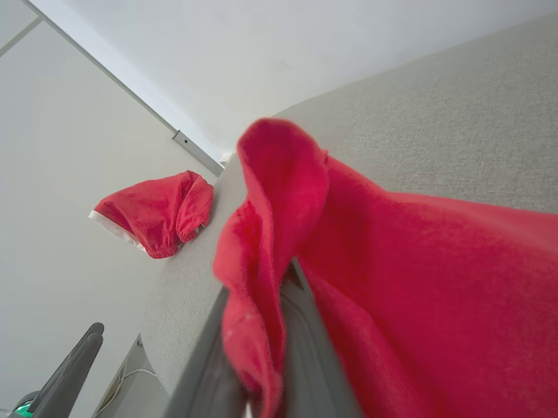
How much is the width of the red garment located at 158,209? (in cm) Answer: 15 cm
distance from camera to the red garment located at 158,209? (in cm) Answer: 47 cm
